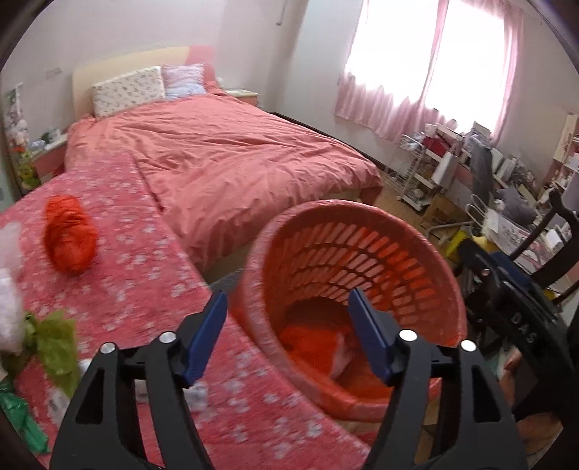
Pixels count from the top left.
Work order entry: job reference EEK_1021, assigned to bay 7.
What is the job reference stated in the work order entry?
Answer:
The job reference is EEK_1021.
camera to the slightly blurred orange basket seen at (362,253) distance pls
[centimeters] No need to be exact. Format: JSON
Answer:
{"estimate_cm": 36}
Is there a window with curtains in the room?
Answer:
Yes, there is a bright window with pale pink curtains.
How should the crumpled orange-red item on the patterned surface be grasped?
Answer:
It should be pinched gently from above, with the fingers closing around its raised folds.
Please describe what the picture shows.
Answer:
The picture shows a bedroom in which black gripper fingers extend over a patterned red surface holding several crumpled items, beside a reddish round container, with a bed and a curtained window in the background.
